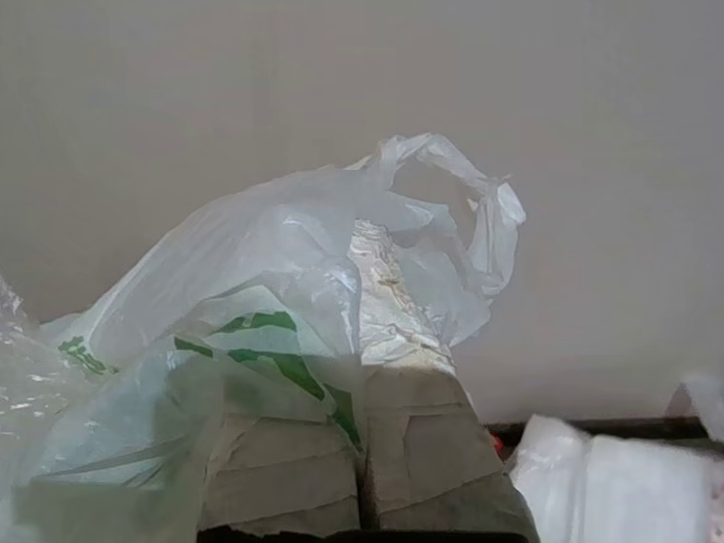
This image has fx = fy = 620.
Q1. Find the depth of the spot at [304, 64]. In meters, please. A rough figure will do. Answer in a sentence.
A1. The spot at [304, 64] is at a depth of 0.54 m.

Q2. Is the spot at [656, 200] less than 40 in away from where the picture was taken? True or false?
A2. true

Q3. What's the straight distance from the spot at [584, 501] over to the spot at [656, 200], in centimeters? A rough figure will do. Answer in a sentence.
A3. The spot at [584, 501] and the spot at [656, 200] are 37 cm apart.

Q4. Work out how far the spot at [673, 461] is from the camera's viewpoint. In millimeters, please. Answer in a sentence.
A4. From where the picture was taken, the spot at [673, 461] is about 833 mm away.

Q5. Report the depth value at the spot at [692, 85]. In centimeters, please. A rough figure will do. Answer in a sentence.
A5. From the lens, the spot at [692, 85] is about 60 cm away.

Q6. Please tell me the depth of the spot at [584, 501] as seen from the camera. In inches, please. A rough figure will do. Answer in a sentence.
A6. The estimated depth of the spot at [584, 501] from the camera is 31 in.

